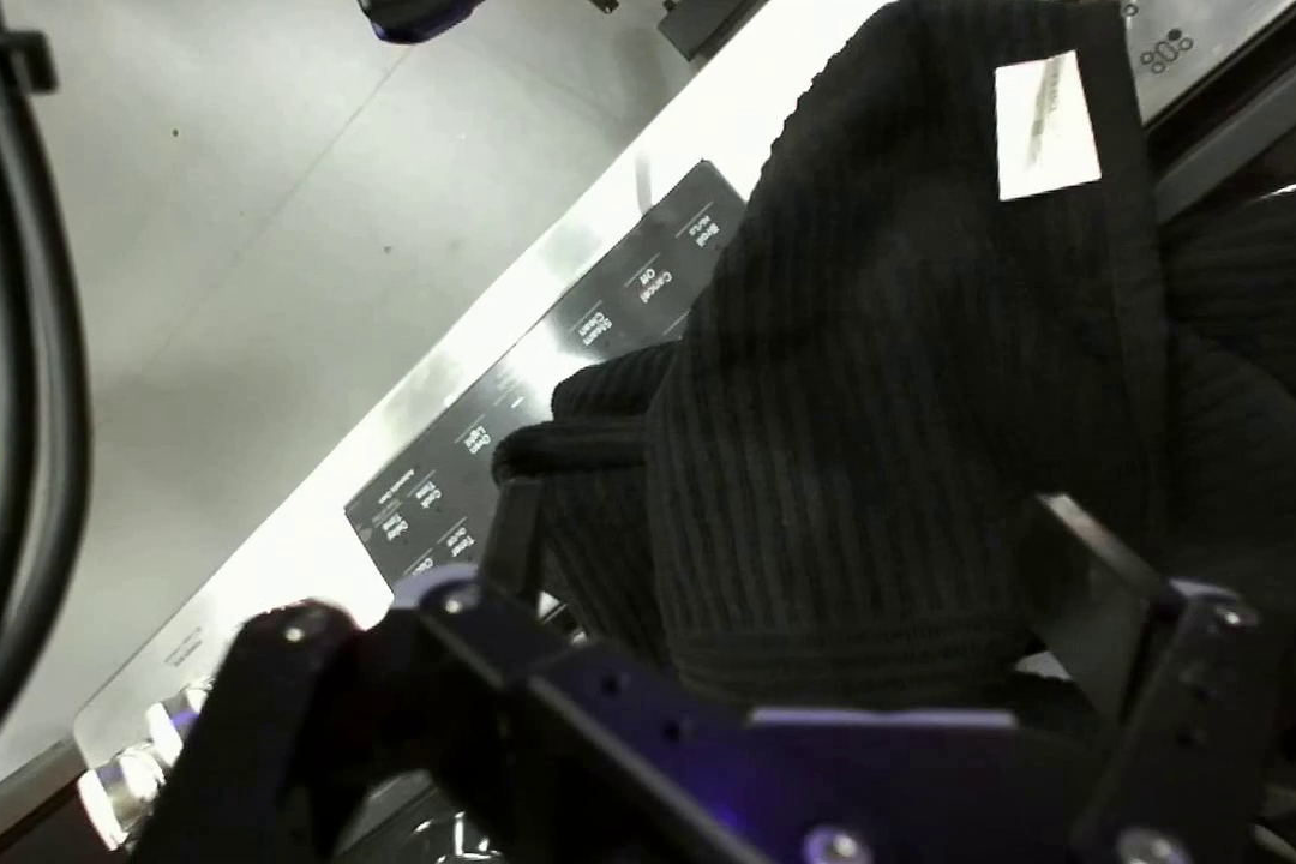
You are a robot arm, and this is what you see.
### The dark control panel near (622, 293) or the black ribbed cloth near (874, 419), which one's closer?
The black ribbed cloth

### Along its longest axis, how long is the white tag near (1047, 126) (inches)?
1.5 inches

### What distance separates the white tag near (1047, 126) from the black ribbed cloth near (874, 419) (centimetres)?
10.8 centimetres

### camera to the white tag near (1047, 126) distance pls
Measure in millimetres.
267 millimetres

